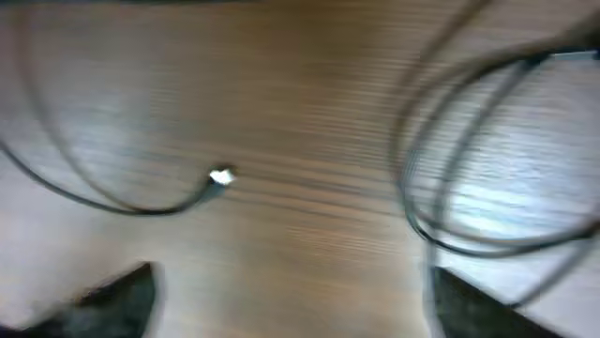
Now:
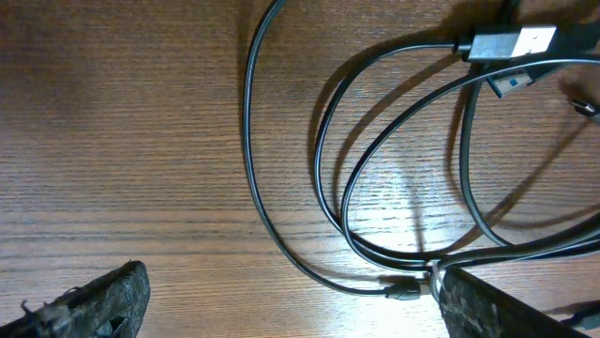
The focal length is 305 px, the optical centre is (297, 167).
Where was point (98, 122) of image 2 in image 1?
[381, 71]
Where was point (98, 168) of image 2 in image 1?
[359, 120]
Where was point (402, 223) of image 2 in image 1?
out of view
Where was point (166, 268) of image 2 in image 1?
[379, 226]
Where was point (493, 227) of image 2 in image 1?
out of view
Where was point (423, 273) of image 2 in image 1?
out of view
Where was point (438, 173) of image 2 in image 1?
out of view
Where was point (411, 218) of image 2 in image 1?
out of view
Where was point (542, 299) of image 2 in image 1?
out of view
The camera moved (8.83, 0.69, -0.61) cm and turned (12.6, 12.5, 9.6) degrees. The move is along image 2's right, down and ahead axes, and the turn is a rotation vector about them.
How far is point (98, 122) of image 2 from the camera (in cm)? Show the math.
Match in image 1: (381, 71)
Lens distortion: small
Corrected for the turn = (381, 71) rotated by (-12.6, -12.5, -9.6) degrees = (300, 136)
Disparity in x = 300 - 98 = 202 px
Pixels from centre = 300 - 297 = 3 px
Depth = (focal length * move right - pixels from centre * move ahead) / disparity = (305 * 8.83 - 3 * (-0.61)) / 202 = (2693.15 - (-1.83)) / 202 = 2694.98 / 202 = 13.3 cm
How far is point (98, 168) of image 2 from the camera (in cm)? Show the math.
Match in image 1: (359, 120)
Lens distortion: small
Corrected for the turn = (359, 120) rotated by (-12.6, -12.5, -9.6) degrees = (288, 184)
Disparity in x = 288 - 98 = 190 px
Pixels from centre = 288 - 297 = -9 px
Depth = (focal length * move right - pixels from centre * move ahead) / disparity = (305 * 8.83 - (-9) * (-0.61)) / 190 = (2693.15 - 5.49) / 190 = 2687.66 / 190 = 14.1 cm
